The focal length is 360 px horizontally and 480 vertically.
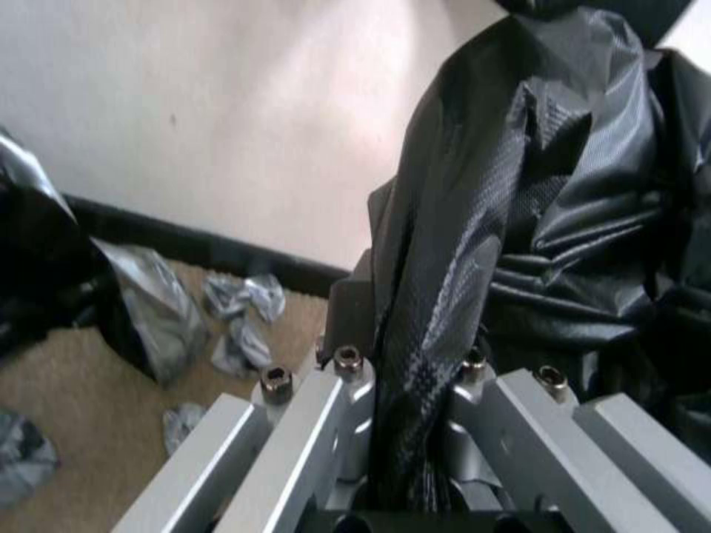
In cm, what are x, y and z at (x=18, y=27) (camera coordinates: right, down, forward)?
(-28.8, -15.3, 30.7)

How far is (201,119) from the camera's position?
0.376 metres

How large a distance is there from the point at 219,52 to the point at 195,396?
11.14 inches

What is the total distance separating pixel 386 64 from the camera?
1.184 ft

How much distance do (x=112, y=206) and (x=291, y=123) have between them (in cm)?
23.1

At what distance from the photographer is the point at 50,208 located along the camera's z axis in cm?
27.0

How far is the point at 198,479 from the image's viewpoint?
6.9 centimetres

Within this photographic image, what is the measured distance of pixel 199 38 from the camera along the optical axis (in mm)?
327

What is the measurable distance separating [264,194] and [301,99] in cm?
10.9

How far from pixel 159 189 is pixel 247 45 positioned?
17.7 centimetres

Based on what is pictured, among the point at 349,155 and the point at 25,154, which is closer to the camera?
the point at 25,154

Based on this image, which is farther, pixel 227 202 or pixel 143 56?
pixel 227 202

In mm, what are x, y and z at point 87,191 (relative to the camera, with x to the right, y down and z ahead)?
(-308, -64, 410)

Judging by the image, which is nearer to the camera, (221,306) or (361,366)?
(361,366)

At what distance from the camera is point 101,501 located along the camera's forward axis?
339 millimetres

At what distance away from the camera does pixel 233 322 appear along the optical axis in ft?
1.573

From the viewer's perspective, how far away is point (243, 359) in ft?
1.530
